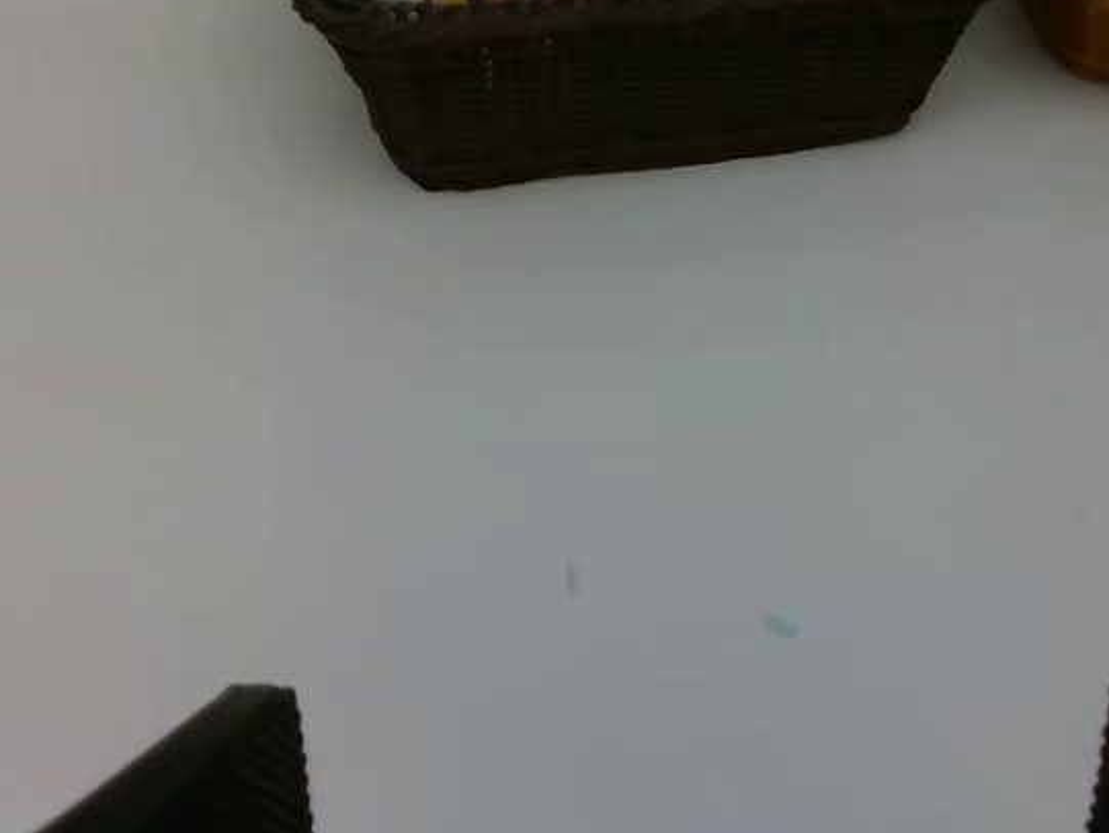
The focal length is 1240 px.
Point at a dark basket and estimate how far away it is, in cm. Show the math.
Pixel: (656, 70)
Endpoints: (337, 53), (952, 53)
Apparent size = 952 - 337 = 615 px
Real size ≈ 20.0 cm
Distance from the camera = focal length · real size / apparent size = 1240 · 20.0 / 615 = 40.3 cm
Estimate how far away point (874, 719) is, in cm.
31.4
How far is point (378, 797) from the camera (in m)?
0.293
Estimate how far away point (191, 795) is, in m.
0.084
